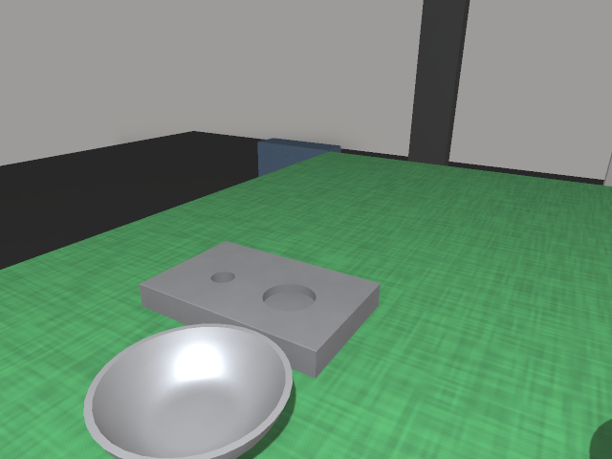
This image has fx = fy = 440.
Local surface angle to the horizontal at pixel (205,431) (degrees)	0
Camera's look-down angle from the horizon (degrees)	21
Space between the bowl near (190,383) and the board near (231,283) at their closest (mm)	15
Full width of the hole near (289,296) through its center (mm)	33
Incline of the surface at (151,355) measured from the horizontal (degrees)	62
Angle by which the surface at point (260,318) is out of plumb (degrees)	90
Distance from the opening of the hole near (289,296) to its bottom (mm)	6
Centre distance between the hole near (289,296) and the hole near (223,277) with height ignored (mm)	52
